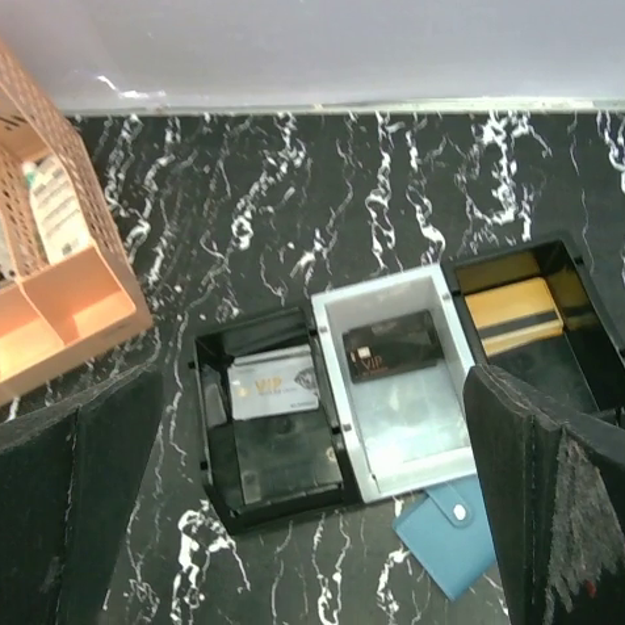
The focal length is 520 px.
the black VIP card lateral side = right
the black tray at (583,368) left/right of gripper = right
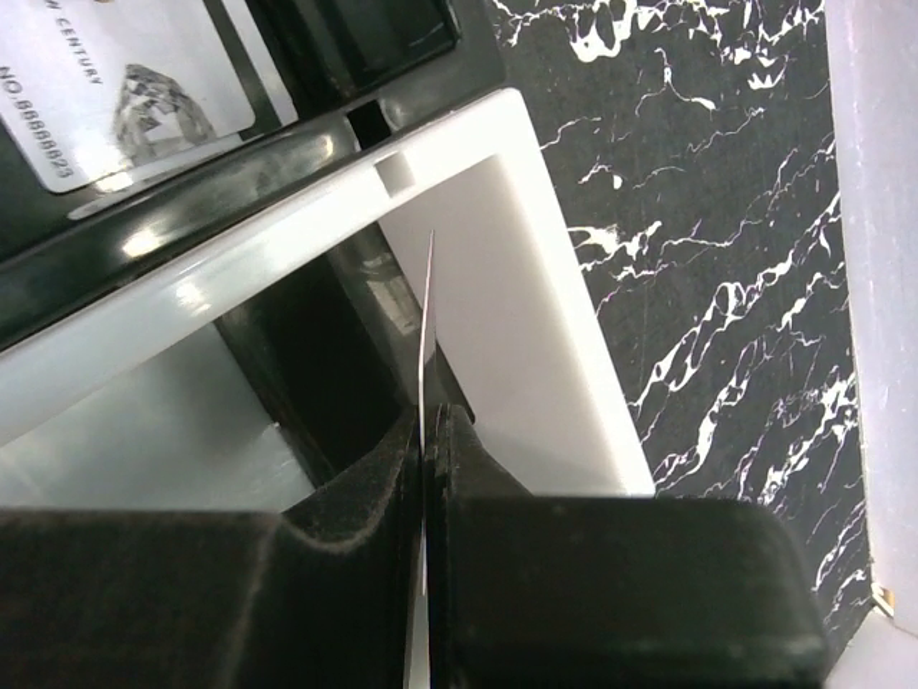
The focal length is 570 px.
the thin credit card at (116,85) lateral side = left
